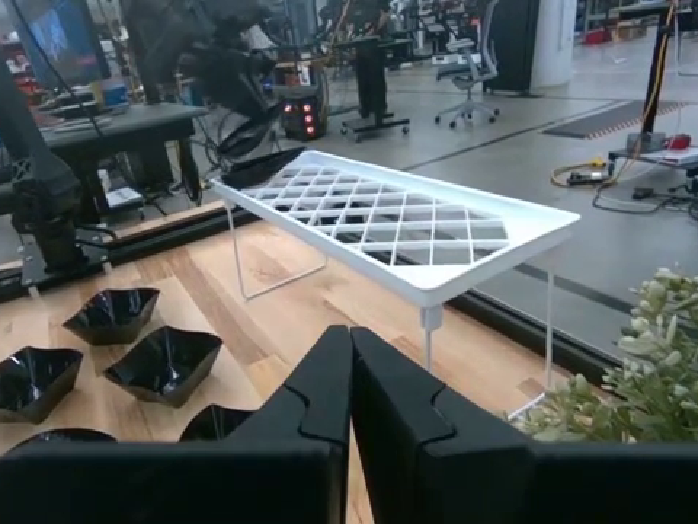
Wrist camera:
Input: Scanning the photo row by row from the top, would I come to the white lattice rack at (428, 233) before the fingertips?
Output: yes
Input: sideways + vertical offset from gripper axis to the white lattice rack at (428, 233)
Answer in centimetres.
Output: right: 7.7; down: 4.3
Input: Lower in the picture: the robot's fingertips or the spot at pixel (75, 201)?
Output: the robot's fingertips
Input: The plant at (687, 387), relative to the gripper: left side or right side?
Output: right
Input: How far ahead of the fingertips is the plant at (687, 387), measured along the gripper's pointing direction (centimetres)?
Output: 1.5
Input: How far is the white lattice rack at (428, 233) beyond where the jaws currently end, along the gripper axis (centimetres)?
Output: 22.8
